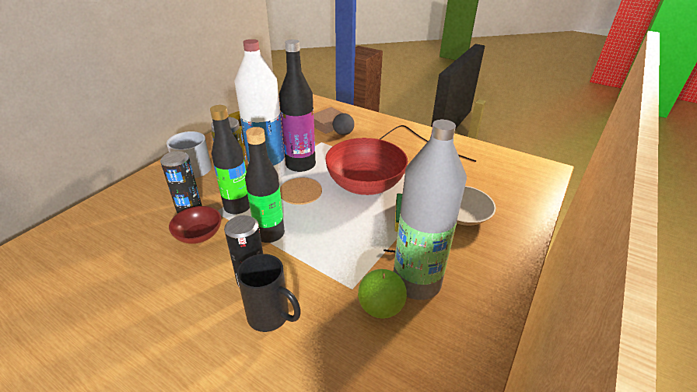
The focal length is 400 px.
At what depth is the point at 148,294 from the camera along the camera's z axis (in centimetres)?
69.6

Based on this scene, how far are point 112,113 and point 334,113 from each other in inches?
22.43

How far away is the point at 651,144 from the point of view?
0.460 metres

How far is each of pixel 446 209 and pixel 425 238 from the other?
6.0 centimetres

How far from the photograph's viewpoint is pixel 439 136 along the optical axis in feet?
1.753

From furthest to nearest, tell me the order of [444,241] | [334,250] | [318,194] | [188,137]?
[188,137] > [318,194] > [334,250] > [444,241]

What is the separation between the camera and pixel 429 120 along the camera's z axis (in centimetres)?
264.7

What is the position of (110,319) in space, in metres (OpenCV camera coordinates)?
(-0.386, 0.200, 0.655)

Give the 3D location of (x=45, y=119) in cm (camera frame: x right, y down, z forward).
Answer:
(-64.0, -16.2, 85.5)

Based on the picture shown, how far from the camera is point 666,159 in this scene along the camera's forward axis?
229.8 cm

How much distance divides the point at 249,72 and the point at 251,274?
413 mm

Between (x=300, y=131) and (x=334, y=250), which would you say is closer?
(x=334, y=250)

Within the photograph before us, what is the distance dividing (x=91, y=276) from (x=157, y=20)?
0.635 m

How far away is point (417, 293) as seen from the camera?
0.684 metres

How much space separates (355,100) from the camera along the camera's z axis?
7.974 feet

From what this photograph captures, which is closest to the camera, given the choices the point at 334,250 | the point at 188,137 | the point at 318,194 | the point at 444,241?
the point at 444,241

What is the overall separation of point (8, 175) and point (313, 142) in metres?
0.637

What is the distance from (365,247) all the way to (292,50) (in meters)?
0.431

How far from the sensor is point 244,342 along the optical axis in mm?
625

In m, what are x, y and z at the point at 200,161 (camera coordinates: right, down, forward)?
(-0.349, -0.082, 0.954)

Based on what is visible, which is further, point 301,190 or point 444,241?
point 301,190

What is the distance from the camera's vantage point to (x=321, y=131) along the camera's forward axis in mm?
1157
